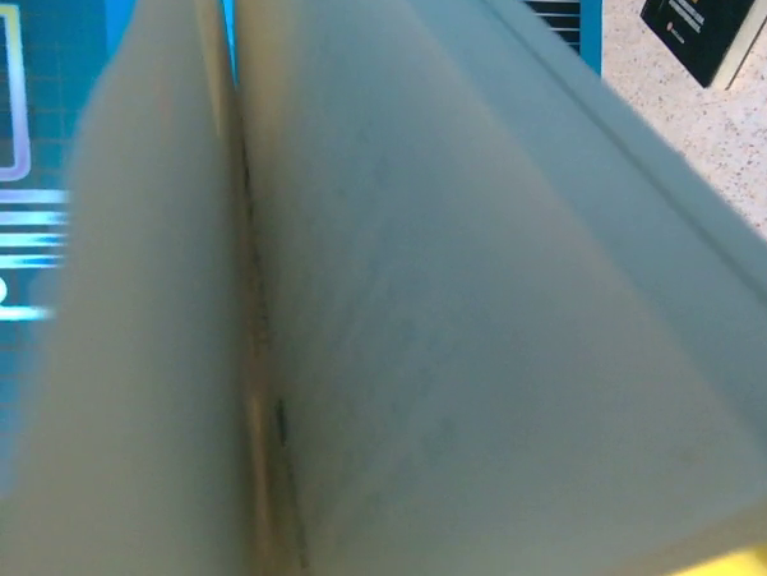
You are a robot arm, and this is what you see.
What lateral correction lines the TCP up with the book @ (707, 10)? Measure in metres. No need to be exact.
About 0.22m to the right.
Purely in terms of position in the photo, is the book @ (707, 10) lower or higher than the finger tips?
In the photo, the book @ (707, 10) appears higher than the finger tips.
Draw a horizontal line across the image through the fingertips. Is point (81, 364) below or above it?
Point (81, 364) appears above the fingertips in the image.
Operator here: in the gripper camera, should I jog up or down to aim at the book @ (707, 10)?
Nudge it up.
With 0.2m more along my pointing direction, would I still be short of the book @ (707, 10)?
yes
